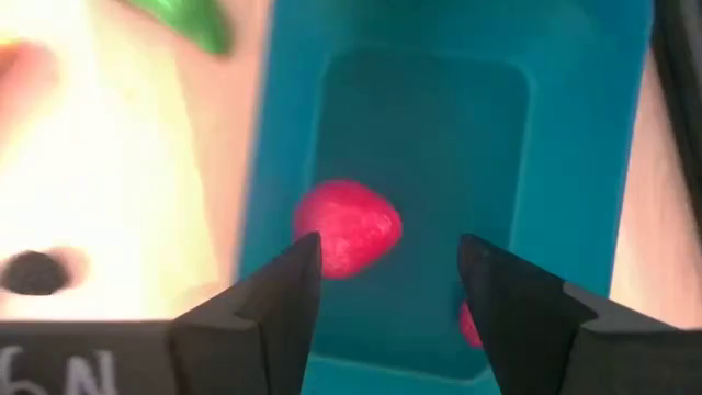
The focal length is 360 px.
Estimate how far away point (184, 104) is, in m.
0.201
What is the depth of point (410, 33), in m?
0.175
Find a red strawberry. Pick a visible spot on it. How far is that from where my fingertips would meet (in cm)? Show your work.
Where the fingertips would meet: at (384, 257), depth ≈ 10.9 cm
Red strawberry: at (342, 210), depth ≈ 14.9 cm
Forward = object depth − fingertip depth = 14.9 − 10.9 = 4.0 cm
Right of the fingertips ≈ -1.3 cm
Down from the fingertips ≈ -1.3 cm
Distance = √(forward² + right² + down²) = √(4.0² + (-1.3)² + (-1.3)²) = 4.4 cm
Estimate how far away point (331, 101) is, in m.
0.195
